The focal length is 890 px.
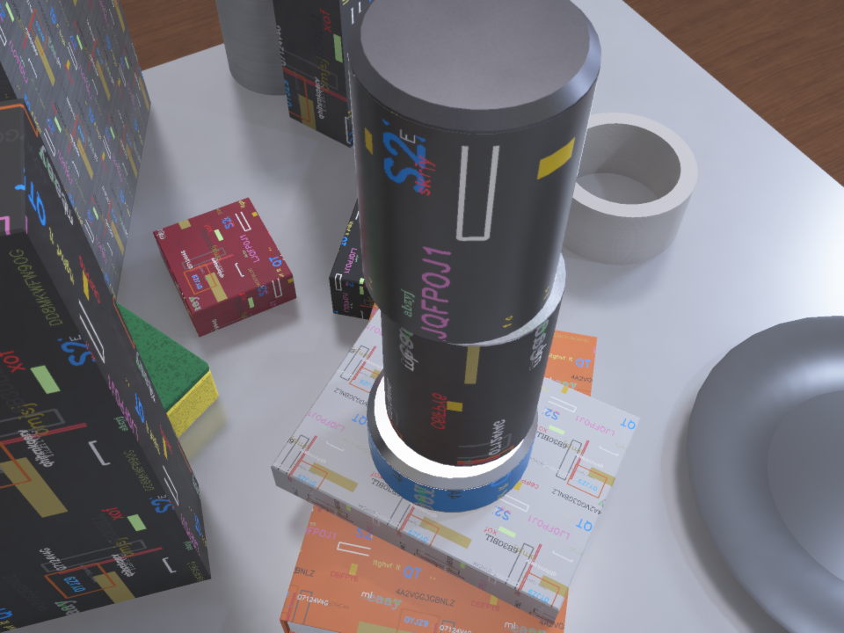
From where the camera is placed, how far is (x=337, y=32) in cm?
58.1

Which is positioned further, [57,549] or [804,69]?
[804,69]

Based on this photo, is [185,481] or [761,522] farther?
[761,522]

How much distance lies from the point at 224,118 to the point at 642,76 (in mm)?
333

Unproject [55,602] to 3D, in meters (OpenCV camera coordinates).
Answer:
(-0.183, 0.143, 0.442)

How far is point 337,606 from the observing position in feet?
1.435

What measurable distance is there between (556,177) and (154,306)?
0.379 metres

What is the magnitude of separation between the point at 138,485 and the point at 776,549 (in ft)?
1.080

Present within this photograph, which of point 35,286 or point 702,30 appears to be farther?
point 702,30

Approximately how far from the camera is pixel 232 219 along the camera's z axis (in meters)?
0.585

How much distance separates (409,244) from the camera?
283 millimetres

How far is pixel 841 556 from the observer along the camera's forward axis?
0.478m

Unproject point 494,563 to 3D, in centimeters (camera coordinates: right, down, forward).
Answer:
(3.5, 11.9, 42.6)

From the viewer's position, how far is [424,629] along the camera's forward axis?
431 millimetres

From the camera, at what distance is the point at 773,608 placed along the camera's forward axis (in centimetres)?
45.1

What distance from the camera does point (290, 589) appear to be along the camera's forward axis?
0.442 m

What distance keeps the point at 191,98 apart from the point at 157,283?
18.4 centimetres
